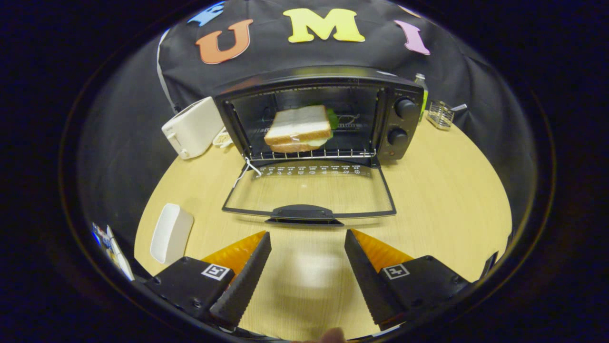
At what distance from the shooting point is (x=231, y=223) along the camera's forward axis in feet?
0.774

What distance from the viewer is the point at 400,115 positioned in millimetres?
180

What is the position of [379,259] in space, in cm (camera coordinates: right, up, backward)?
(5.1, -7.1, -8.4)

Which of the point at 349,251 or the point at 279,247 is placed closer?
the point at 349,251

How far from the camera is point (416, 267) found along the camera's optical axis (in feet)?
0.182

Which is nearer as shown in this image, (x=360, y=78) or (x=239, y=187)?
(x=360, y=78)

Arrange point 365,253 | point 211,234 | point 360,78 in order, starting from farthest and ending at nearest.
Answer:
point 211,234
point 360,78
point 365,253

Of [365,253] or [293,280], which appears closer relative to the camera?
[365,253]

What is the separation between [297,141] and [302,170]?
0.098 metres

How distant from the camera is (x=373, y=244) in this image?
0.108 metres

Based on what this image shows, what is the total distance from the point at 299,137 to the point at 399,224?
0.221 metres

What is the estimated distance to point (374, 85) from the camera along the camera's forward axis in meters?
0.155

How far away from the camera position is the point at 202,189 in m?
0.305

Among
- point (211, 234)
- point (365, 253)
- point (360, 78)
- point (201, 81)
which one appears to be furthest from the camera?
point (201, 81)

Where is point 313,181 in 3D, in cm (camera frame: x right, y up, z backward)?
(0.8, -1.9, -29.0)

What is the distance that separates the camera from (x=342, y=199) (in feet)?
0.834

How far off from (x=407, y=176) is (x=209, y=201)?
426 millimetres

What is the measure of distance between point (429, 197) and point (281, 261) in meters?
0.286

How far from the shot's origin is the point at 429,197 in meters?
0.218

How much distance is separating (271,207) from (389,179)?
0.231 m

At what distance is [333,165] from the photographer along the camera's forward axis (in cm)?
31.0

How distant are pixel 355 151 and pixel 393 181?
10.2 centimetres

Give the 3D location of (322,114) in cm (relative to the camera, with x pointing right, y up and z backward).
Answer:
(2.3, 11.5, -24.6)
